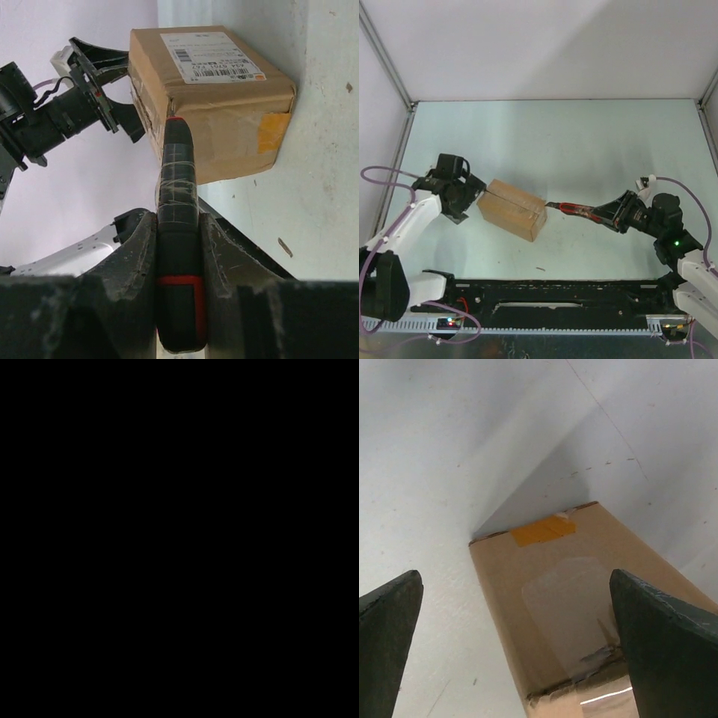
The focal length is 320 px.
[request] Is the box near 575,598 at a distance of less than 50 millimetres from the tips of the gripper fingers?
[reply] yes
